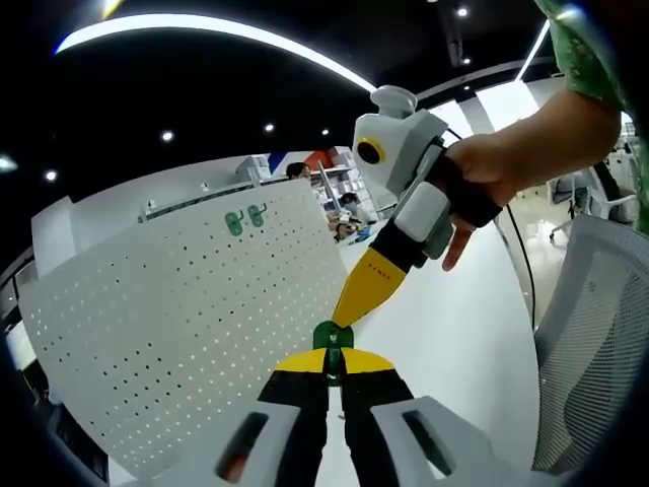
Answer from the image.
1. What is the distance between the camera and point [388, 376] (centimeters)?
7.1 centimeters
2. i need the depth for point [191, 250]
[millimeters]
292 millimeters
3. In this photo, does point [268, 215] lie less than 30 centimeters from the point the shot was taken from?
No
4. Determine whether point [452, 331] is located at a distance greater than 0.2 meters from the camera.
Yes
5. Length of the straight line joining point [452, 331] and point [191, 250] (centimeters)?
45.7 centimeters
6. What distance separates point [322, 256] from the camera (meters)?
0.517 meters
